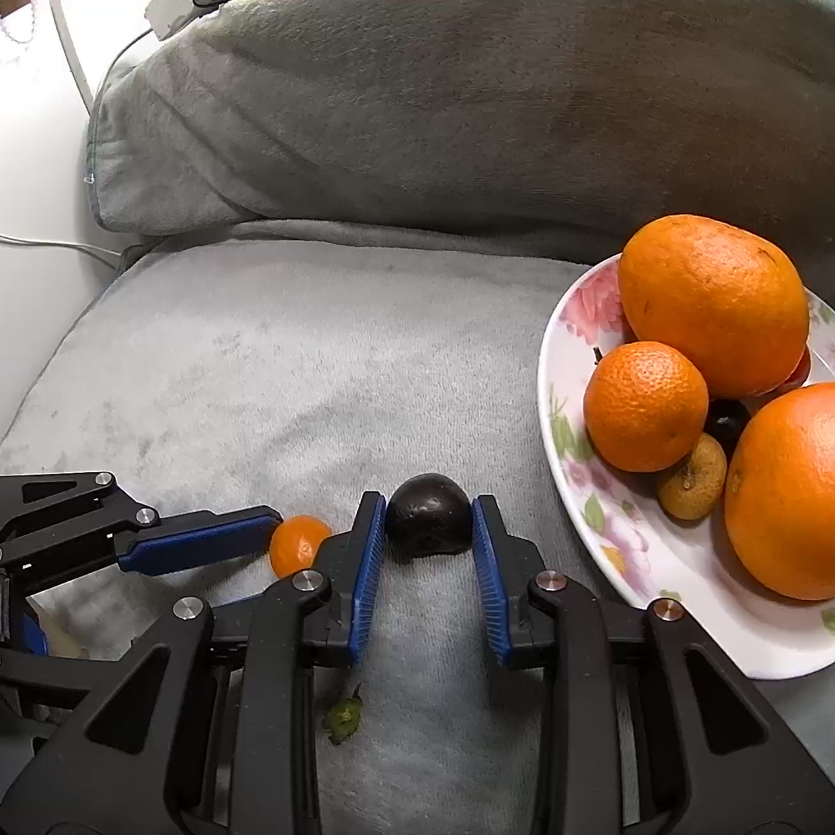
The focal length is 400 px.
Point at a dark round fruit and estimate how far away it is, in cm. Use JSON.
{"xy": [429, 509], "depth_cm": 11.2}
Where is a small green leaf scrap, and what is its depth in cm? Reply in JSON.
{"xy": [343, 717], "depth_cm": 8.8}
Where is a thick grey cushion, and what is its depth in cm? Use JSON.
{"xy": [254, 367], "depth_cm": 18.7}
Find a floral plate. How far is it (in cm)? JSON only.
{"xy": [650, 557], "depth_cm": 8.8}
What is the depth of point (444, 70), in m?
0.128
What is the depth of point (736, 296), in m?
0.080
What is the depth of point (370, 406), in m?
0.159
